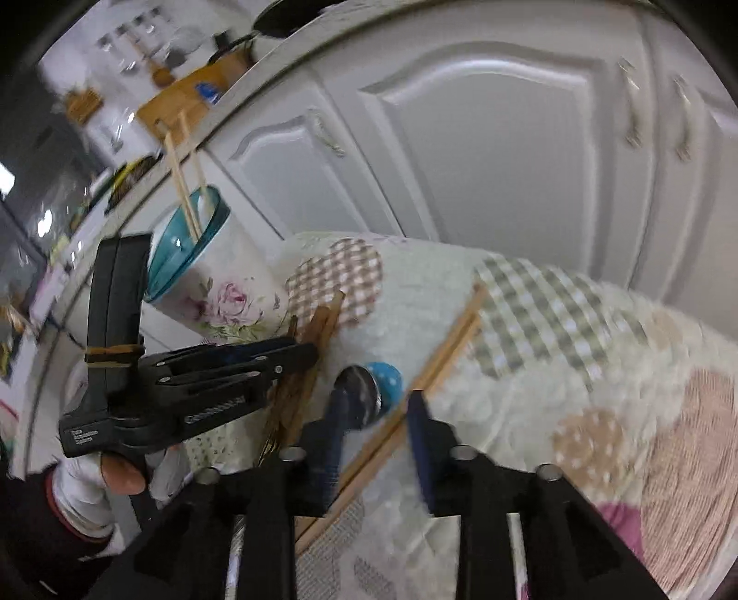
Which is nearer in depth, the surface at (437, 270) or the surface at (374, 529)? Reply in plain English.
Answer: Going with the surface at (374, 529).
How far away from the viewer does the surface at (449, 507) sit, in cm? Reply in plain English.
Answer: About 6.9 cm from the camera.
The surface at (294, 124) closer than the surface at (306, 330)? Return a boolean.
Answer: False
Work out which of the surface at (577, 178) and the surface at (156, 206) is closer to the camera. Reply in plain English.
Answer: Pretty sure it's the surface at (577, 178).
